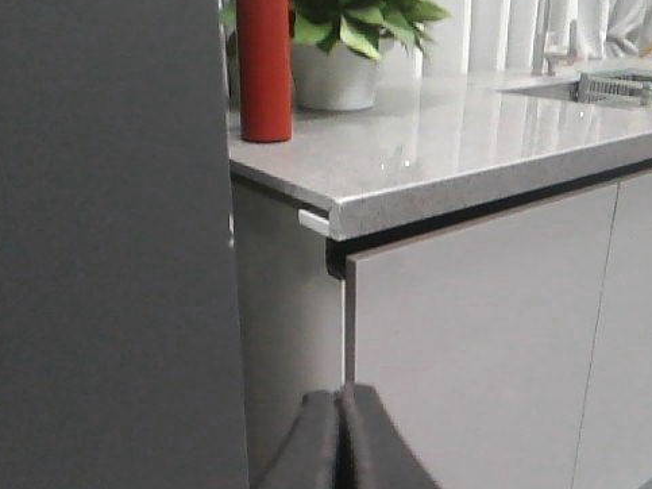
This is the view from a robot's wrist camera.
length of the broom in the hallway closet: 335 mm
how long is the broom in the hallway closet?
the broom is 335 mm long.
Give me the depth of the potted plant at (343, 15).
97.9 cm
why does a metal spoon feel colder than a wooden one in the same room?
metal conducts heat away from your hand faster than wood does.
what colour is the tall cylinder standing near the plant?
red
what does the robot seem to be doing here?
it's not clear, but the gripper is near a kitchen counter and isn't visibly holding anything.
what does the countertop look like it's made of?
it looks like polished speckled stone.
Is the red bottle at (262, 43) more distant from the camera than 200 cm? Reply YES or NO.
NO
